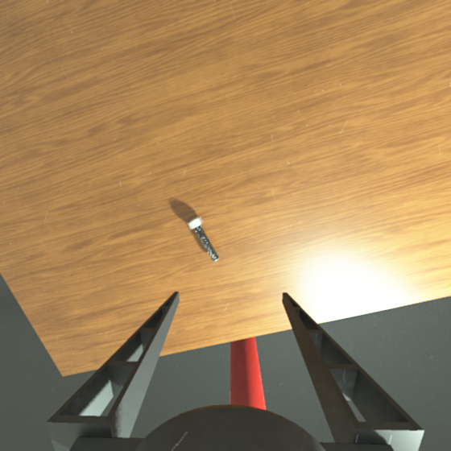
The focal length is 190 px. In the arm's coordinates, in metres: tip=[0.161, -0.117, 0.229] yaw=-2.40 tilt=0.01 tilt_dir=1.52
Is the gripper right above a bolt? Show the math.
Bolt: at (203, 237)
Spot straight below the gripper: (230, 240)
Error right in the image ~ -0.041 m
Error up in the image ~ 0.012 m
Image right, in the arm's axes = (cos(yaw), sin(yaw)) = (cos(-2.40), sin(-2.40)) = (-0.737, -0.675)
Image up, in the arm's axes = (-sin(yaw), cos(yaw)) = (0.675, -0.737)
Move = error right * image right + error up * image up = -0.041 * (-0.737, -0.675) + 0.012 * (0.675, -0.737) = (0.038, 0.019) m
Target = tip + move = (0.161, -0.117) + (0.038, 0.019) = (0.199, -0.098) m
Length of the move = sqrt(0.038**2 + 0.019**2) = 0.042 m
Lined up (within 0.02 m)? 0.042 >= 0.02, so no
